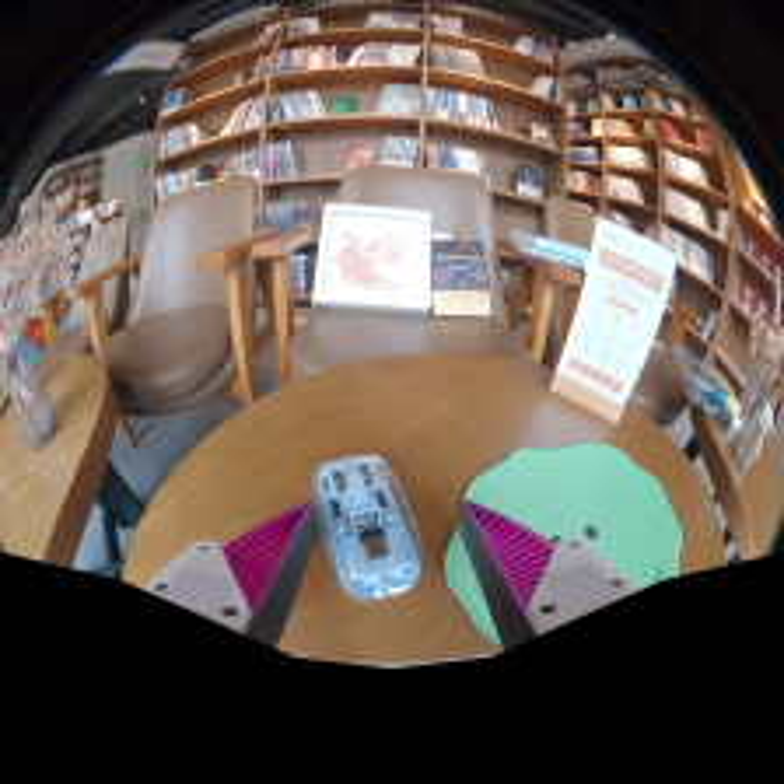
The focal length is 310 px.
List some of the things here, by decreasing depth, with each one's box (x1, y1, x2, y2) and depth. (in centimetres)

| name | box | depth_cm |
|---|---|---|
| dark blue book | [518, 164, 542, 196] | 140.6 |
| brown leather chair | [290, 164, 525, 378] | 76.5 |
| dark blue book | [430, 242, 490, 315] | 75.3 |
| white framed picture | [312, 203, 430, 312] | 74.7 |
| brown leather chair | [91, 175, 259, 416] | 56.2 |
| wooden side table | [122, 354, 724, 662] | 29.4 |
| white menu sign | [553, 217, 676, 420] | 23.7 |
| green mouse pad | [444, 444, 682, 644] | 21.9 |

